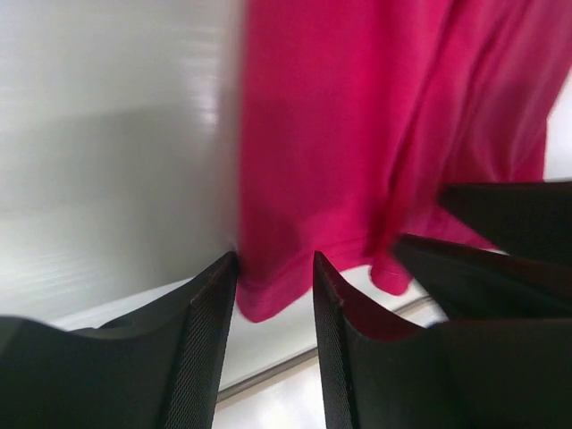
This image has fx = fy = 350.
1. Is the gap between the camera and the point at <73, 33> smaller than 5 cm? Yes or no?
no
2. What's the camera depth reading for the point at <376, 116>?
13.1 cm
3. The point at <215, 34> vs the point at <269, 215>, which is nearer the lens?
the point at <215, 34>
4. Which one is closer to the lens, the point at <223, 416> or the point at <241, 131>, in this image?
the point at <241, 131>
5. Can you tell how far the point at <69, 152> is from the camera?
9.5 cm
